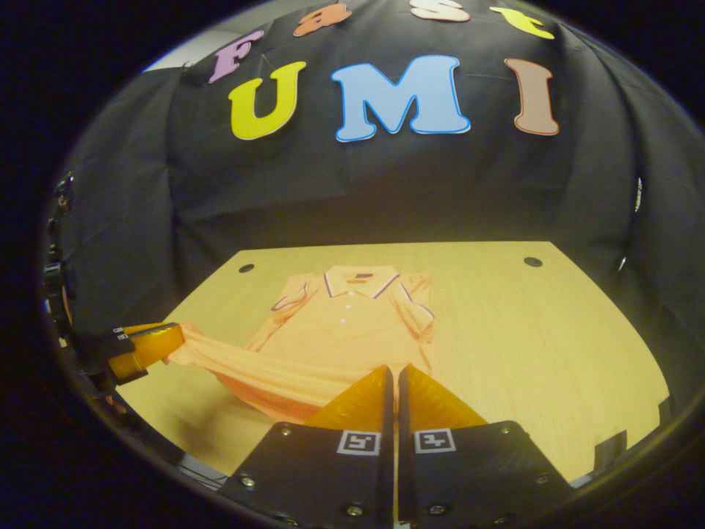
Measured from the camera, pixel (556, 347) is 0.246 m away.
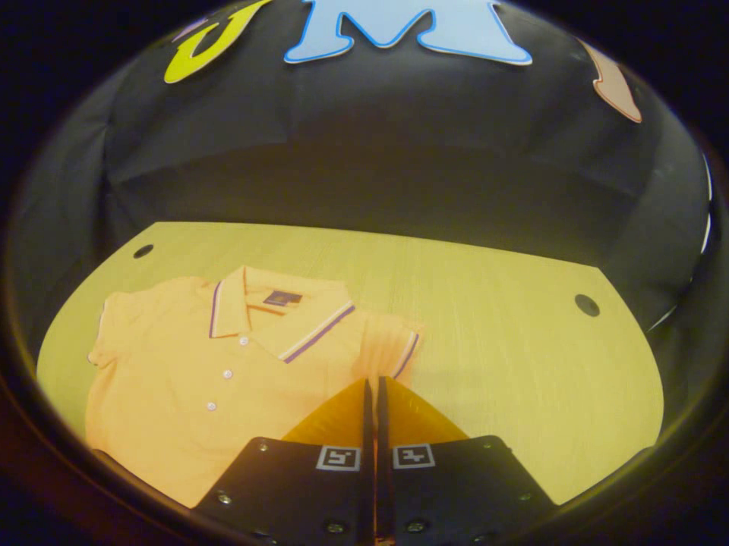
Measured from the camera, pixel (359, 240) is 0.370 m away.
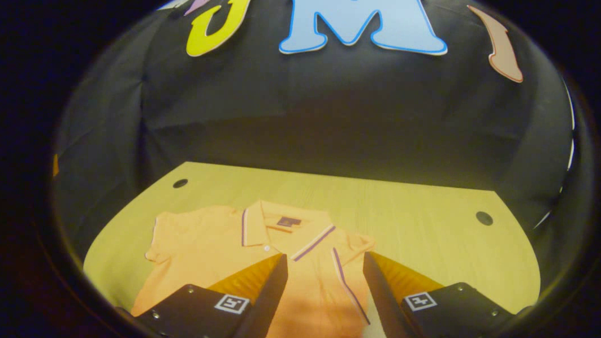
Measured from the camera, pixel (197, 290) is 0.067 m away.
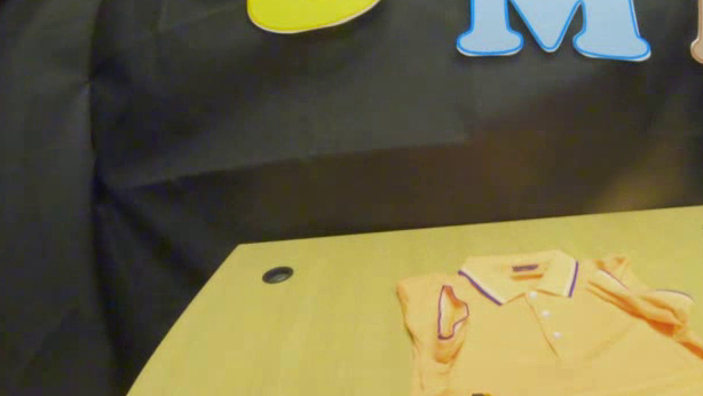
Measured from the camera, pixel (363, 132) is 0.698 m away.
